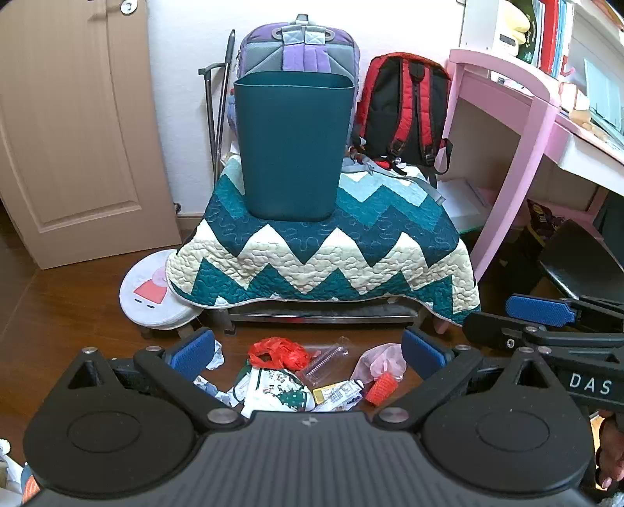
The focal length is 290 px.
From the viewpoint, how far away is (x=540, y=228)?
2.780 ft

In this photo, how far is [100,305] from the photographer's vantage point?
88.2 cm

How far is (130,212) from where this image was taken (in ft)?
3.14

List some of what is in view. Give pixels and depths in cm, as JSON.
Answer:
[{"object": "floor", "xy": [70, 312], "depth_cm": 83.8}]

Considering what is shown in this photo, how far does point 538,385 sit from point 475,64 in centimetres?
85.2

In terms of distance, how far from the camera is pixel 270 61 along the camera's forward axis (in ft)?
1.99

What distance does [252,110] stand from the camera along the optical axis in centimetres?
45.5

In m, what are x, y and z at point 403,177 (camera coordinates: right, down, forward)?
(0.280, -0.241, 0.812)

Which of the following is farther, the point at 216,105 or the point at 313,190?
the point at 216,105

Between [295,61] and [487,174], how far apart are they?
2.895 feet

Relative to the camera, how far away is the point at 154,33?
0.63 meters

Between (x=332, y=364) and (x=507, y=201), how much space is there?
63.5 centimetres

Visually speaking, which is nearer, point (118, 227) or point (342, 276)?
point (342, 276)

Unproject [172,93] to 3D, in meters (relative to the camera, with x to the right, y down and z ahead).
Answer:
(-0.456, -0.558, 0.793)

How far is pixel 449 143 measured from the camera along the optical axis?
0.79m

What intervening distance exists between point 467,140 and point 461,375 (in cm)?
111.7

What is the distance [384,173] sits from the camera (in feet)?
2.69

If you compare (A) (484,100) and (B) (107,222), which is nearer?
(A) (484,100)
